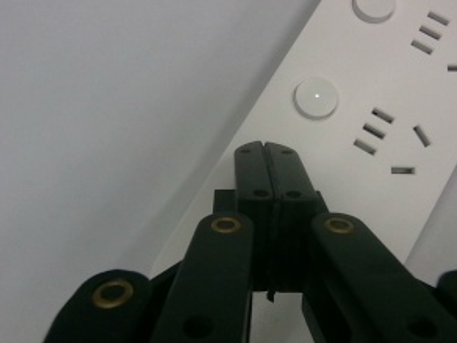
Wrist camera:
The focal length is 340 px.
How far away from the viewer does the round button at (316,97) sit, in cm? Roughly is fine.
Roughly 11 centimeters.
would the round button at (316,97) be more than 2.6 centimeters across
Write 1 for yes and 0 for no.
0
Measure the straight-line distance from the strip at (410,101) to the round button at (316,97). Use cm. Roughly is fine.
Roughly 3 centimeters.
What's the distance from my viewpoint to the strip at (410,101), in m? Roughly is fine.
Roughly 0.11 meters.
